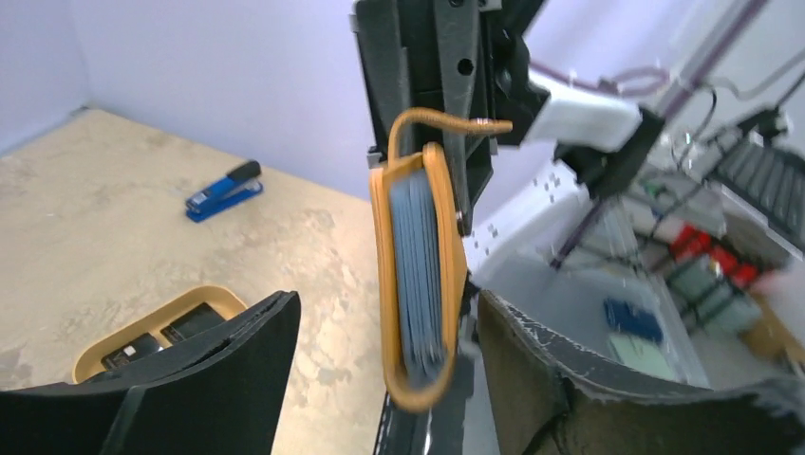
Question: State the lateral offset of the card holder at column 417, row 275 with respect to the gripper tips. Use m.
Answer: right: 0.010m

